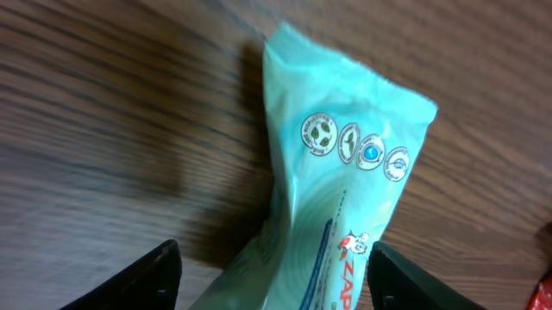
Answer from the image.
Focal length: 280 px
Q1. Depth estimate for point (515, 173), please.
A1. 18.2 centimeters.

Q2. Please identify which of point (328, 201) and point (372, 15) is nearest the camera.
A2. Point (328, 201).

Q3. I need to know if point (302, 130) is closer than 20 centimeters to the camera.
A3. Yes.

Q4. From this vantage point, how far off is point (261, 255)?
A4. 11.1 centimeters.

